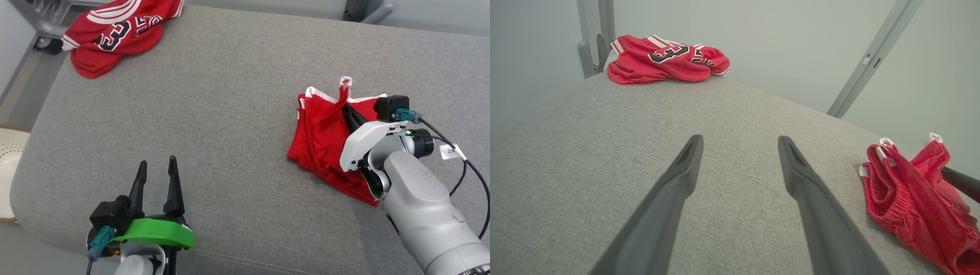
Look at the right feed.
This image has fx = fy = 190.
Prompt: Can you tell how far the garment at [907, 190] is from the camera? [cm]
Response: Approximately 20.9 cm

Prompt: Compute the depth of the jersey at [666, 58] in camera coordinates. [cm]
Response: Approximately 33.8 cm

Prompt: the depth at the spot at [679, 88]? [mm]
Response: Approximately 361 mm

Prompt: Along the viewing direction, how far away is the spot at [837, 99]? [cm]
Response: Approximately 73.5 cm

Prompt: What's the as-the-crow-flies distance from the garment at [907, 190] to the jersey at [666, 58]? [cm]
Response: Approximately 40.3 cm

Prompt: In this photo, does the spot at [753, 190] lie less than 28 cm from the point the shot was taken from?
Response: Yes

